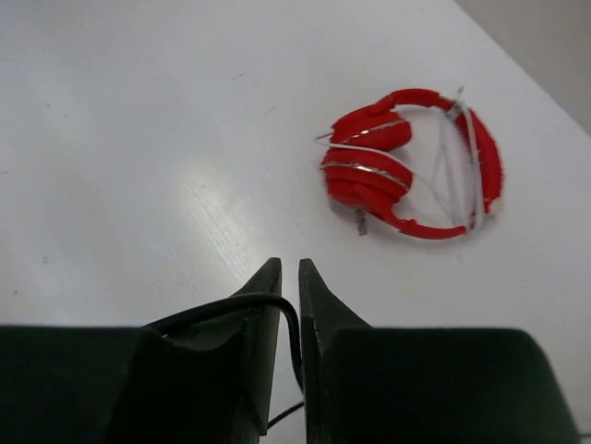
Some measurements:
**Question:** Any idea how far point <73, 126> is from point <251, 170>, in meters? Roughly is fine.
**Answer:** 0.22 m

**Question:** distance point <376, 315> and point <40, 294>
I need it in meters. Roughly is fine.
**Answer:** 0.34 m

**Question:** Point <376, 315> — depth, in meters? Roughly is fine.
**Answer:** 0.37 m

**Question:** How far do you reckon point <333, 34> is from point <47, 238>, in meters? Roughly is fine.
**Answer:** 0.42 m

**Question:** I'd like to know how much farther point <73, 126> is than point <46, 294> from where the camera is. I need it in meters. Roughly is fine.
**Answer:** 0.06 m

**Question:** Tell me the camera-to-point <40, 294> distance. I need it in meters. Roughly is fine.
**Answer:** 0.36 m

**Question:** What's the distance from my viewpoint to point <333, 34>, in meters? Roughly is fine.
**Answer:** 0.48 m

